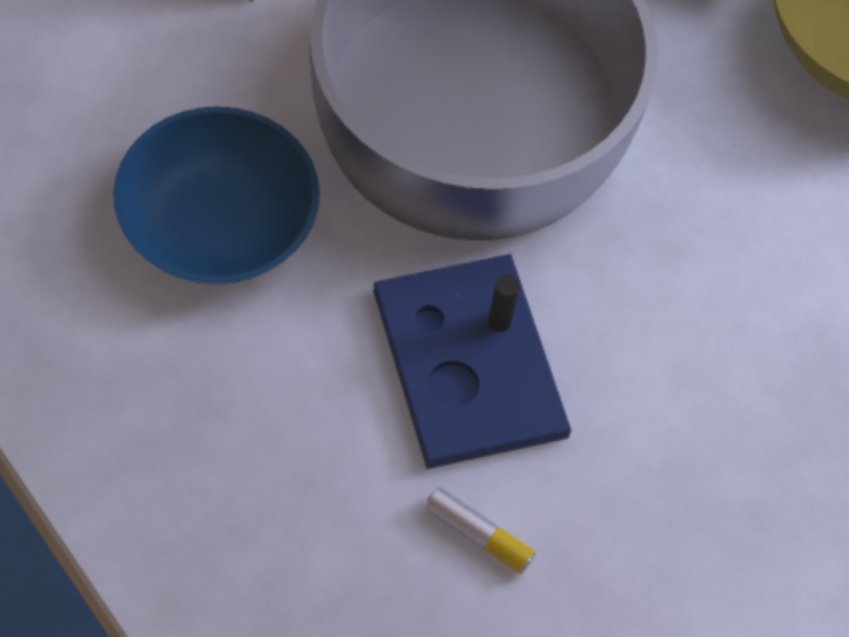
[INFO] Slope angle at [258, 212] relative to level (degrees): 0
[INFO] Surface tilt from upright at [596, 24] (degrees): 10
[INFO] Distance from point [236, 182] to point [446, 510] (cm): 16.9
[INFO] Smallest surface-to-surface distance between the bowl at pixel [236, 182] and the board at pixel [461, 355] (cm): 3.3
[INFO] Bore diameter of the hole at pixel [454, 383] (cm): 2.0
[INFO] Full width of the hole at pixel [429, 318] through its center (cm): 1.2
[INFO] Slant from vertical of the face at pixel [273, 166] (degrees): 46
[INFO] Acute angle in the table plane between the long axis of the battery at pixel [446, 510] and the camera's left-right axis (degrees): 34
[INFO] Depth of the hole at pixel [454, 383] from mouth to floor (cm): 0.5
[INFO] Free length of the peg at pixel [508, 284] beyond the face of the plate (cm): 3.1
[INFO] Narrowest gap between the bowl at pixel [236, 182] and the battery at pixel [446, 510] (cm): 10.9
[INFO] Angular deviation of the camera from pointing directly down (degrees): 28
